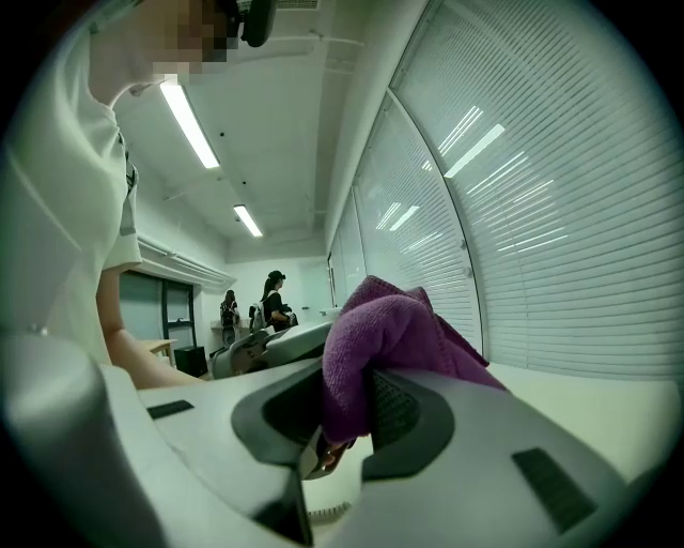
camera distance: the surface at (359, 399) less than the surface at (250, 187)? (Y/N)
Y
Could you estimate how far the surface at (257, 228) is from the camera? Reply in plain English.
Maybe 3.38m.
the depth at the surface at (295, 139)? Reply in plain English.
Somewhere near 2.05m.
Please tell me the depth of the surface at (377, 149) as seen from the camera. Reply in plain English.
Approximately 1.11m.
Is the surface at (460, 183) at a shallower depth than the surface at (364, 153)? (Y/N)
Y
